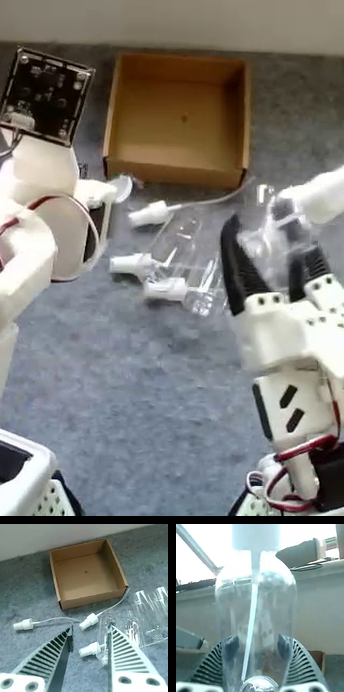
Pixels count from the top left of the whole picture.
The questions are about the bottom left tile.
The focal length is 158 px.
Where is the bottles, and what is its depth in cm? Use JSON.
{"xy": [146, 611], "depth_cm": 35.3}
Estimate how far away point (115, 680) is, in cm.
7.3
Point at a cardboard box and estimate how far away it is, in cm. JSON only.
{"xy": [86, 576], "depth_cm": 41.0}
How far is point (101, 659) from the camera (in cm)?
31.5
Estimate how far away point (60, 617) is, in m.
0.365
